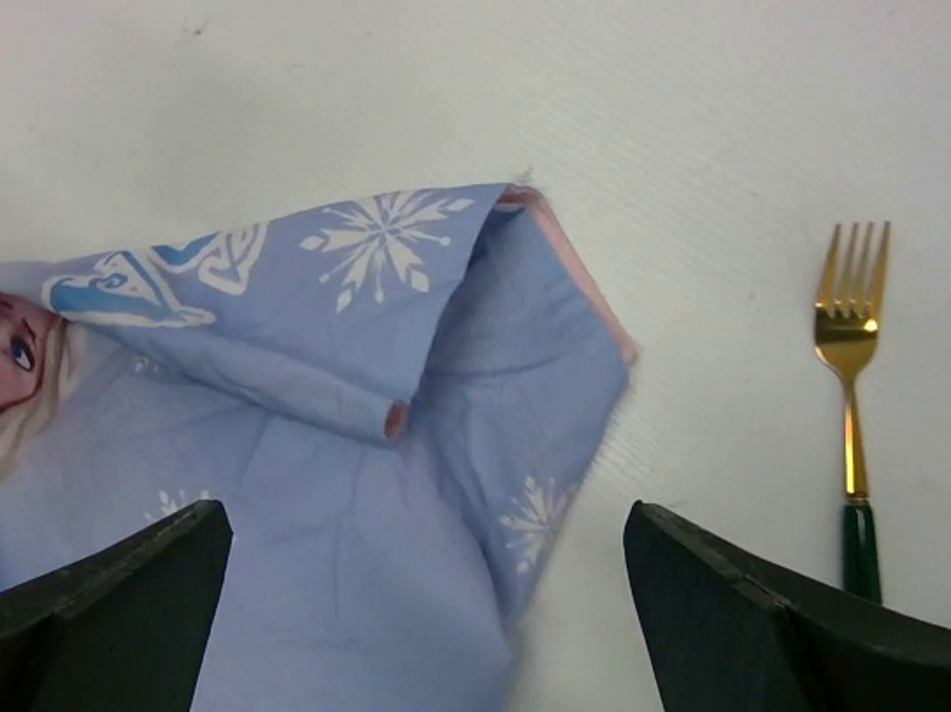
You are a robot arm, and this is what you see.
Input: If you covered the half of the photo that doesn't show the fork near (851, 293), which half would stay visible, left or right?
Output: Right.
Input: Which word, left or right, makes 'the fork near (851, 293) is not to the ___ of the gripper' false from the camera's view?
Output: Right.
